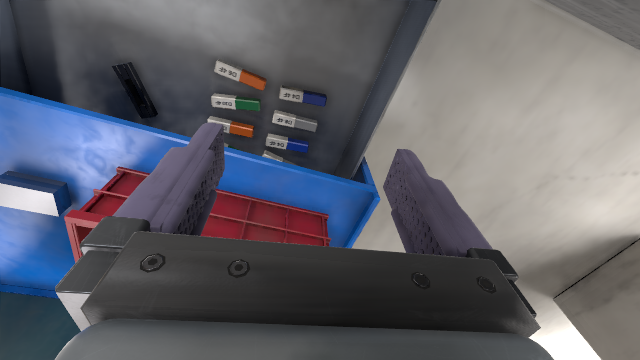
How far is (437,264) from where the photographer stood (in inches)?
2.77

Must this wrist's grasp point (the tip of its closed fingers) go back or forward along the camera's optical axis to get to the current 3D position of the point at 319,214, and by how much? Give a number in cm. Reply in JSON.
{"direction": "forward", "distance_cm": 34.5}

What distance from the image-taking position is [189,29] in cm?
45.8

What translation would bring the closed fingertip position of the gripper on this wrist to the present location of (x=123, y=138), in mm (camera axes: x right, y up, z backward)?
(-290, 50, -248)

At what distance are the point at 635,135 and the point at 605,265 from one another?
1178mm

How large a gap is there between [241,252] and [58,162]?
0.531 m

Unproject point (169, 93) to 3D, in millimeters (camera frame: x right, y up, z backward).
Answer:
(-292, 168, -517)

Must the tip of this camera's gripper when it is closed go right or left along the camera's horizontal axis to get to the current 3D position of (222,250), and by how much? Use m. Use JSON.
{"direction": "left", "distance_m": 0.017}

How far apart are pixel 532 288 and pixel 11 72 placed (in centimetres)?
305.0

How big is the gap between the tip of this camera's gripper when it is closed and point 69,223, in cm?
36.6

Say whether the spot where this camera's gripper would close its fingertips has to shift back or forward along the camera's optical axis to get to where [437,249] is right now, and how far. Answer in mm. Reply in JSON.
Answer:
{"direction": "back", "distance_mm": 50}

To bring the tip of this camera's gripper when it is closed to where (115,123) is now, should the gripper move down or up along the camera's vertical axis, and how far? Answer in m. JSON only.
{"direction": "up", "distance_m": 0.070}

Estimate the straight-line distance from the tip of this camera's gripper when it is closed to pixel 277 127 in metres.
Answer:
0.435

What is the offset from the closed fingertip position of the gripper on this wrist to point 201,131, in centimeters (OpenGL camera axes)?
(-5.1, 1.1, 2.6)

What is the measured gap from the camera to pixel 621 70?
1199mm

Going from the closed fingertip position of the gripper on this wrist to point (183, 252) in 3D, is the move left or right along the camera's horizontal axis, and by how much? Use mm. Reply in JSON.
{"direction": "left", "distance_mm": 25}

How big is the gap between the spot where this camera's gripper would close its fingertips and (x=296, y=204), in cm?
34.5

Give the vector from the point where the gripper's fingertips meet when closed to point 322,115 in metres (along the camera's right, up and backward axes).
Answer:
(0.011, 0.122, -0.405)

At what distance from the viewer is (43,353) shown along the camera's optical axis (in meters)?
0.507

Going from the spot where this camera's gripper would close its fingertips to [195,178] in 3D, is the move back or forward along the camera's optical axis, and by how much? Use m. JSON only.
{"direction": "back", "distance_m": 0.054}
